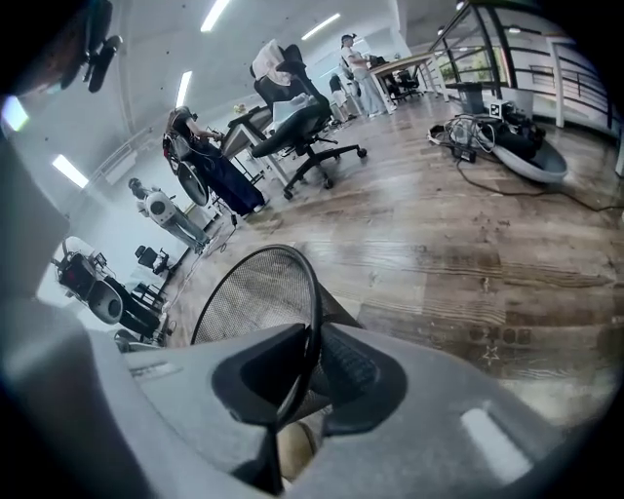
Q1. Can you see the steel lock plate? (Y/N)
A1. N.

